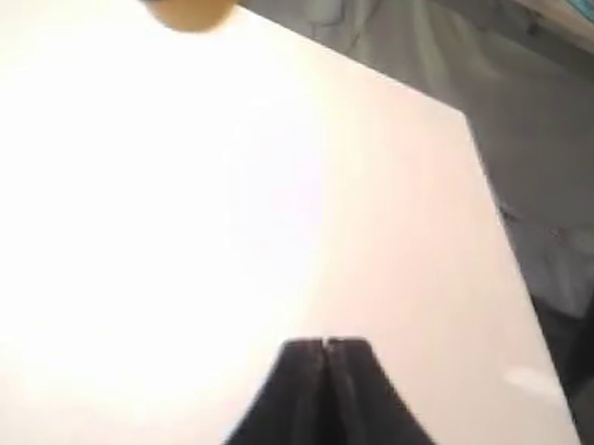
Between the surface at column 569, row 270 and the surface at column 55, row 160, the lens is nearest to the surface at column 55, row 160.
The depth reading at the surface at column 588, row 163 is 2.09 meters.
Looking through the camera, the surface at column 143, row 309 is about 0.38 meters away.
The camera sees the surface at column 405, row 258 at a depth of 0.53 meters.
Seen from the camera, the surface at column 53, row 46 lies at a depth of 0.53 meters.
